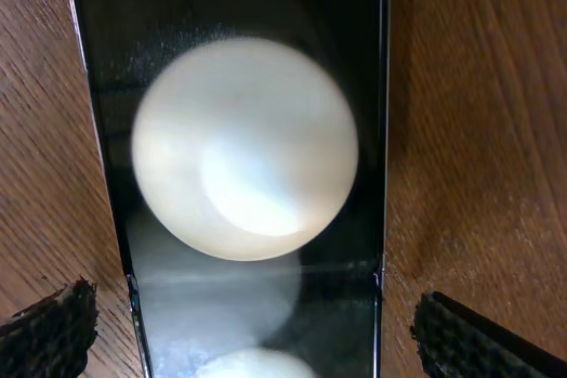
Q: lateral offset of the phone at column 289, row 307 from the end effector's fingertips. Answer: Right by 0.3 in.
